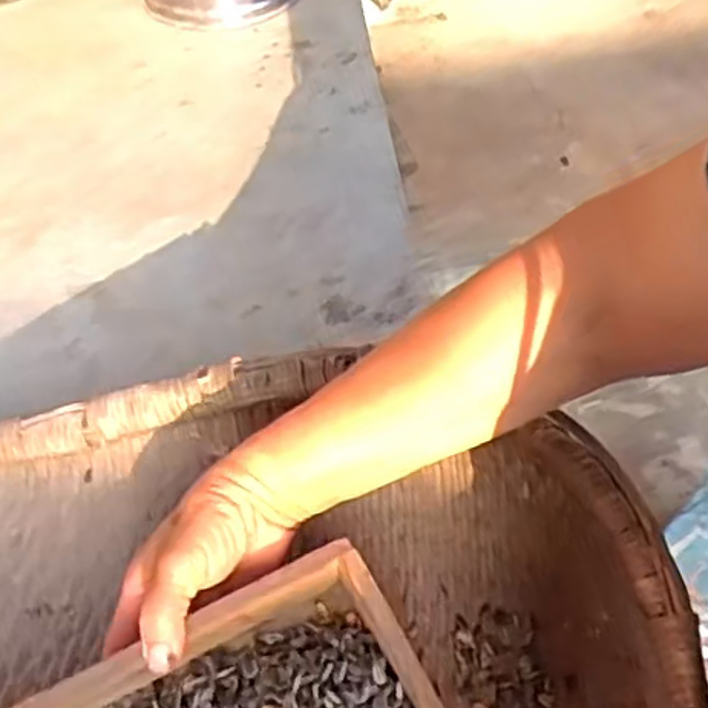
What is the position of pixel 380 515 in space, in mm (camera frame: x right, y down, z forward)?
(18, 106, 566)

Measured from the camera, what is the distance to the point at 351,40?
3.683ft

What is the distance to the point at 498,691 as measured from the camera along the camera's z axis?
52.2cm

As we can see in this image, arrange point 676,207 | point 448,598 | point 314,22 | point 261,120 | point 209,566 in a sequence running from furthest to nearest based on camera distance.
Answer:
point 314,22, point 261,120, point 448,598, point 209,566, point 676,207

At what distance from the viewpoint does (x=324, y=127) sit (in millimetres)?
970

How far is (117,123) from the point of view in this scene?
0.995 metres

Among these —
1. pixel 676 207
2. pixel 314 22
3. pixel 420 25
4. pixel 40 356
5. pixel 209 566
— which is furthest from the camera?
pixel 420 25

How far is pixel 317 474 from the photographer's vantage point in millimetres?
453

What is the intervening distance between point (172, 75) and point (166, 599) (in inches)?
30.94

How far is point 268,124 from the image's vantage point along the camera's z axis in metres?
1.013

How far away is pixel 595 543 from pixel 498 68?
2205 millimetres

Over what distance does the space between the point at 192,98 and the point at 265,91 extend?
0.088 m

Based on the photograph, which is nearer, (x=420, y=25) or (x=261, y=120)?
(x=261, y=120)

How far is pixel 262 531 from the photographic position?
0.469 metres

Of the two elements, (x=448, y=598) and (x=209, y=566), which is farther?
(x=448, y=598)

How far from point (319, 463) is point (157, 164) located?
601 millimetres

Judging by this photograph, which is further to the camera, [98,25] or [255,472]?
[98,25]

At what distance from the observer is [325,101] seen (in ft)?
3.297

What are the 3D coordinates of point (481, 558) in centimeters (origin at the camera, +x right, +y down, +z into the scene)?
(8.2, 13.1, 55.0)

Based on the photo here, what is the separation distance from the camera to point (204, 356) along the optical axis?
0.756 meters

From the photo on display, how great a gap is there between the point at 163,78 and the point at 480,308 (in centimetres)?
77.9

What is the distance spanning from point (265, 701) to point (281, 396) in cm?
17.6

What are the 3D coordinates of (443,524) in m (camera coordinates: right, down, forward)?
(0.058, 0.110, 0.554)
